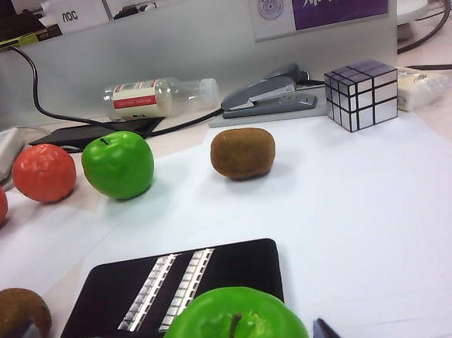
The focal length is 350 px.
toward the black phone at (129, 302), the camera-relative depth direction for the stapler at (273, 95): closer
Horizontal move in the image needed to bring the kiwi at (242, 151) to the black phone: left.
For the stapler to line up with the gripper, a person would need to move it in this view to the left.
The way the stapler must go, vertically in the frame, to land at the kiwi is down.
Sliding the black phone over to the kiwi would move it in the image in this vertical direction: up.
